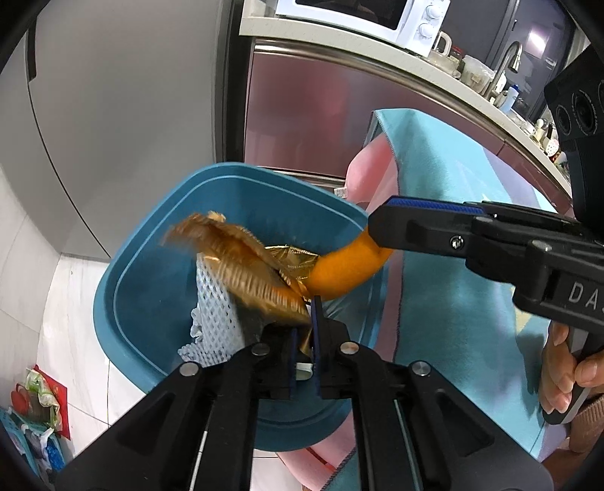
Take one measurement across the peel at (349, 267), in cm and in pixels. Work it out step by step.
Real span ≈ 2.2 cm
Edges: (338, 250), (360, 284)
Span in pixels = √((360 - 338)² + (284 - 250)²) = 40 px
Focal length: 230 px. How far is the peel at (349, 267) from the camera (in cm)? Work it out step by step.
Depth = focal length × real span / span in pixels = 230 × 2.2 / 40 = 12.7 cm
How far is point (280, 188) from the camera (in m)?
0.215
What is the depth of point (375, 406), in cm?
5.1
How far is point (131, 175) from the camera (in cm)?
42.3
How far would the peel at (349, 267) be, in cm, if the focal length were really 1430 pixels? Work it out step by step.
Depth = focal length × real span / span in pixels = 1430 × 2.2 / 40 = 78.7 cm
